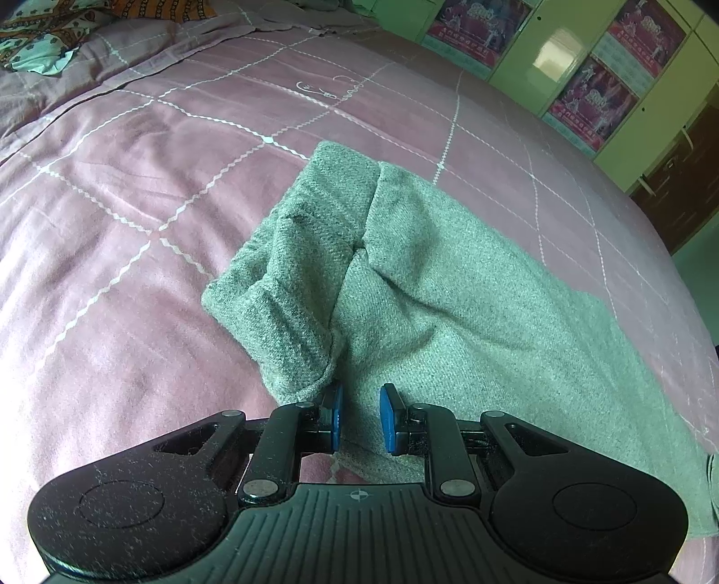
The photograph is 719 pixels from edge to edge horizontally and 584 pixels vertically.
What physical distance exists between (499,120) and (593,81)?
4.426 ft

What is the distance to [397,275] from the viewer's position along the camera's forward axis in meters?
0.18

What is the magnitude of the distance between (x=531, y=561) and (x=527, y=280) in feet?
0.70

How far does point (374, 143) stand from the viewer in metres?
0.33

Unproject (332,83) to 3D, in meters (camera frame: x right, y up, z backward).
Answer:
(-0.034, 0.317, -0.390)

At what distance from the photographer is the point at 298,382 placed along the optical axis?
5.38 inches

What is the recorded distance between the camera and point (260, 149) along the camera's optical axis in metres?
0.25

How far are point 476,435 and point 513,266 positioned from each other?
16.7cm

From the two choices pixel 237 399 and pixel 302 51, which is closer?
pixel 237 399

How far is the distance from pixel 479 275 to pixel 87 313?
23.3 cm

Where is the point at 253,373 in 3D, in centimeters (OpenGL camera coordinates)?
(-4.9, -3.0, -15.3)

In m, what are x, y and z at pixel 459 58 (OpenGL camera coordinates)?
(0.532, 1.299, -1.312)

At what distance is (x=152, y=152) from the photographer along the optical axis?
0.21 meters

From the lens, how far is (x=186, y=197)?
0.643 feet

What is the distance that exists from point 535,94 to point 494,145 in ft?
4.68

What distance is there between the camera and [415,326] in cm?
17.9

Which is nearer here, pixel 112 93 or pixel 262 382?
pixel 262 382

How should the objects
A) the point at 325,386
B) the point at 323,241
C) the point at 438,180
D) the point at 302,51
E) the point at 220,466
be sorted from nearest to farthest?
1. the point at 220,466
2. the point at 325,386
3. the point at 323,241
4. the point at 438,180
5. the point at 302,51

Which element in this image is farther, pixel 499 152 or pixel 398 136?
pixel 499 152

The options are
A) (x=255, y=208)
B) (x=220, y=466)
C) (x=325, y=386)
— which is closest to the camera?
(x=220, y=466)

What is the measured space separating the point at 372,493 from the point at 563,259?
40.6cm

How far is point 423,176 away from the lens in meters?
0.33

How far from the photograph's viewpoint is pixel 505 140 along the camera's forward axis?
51.2 centimetres
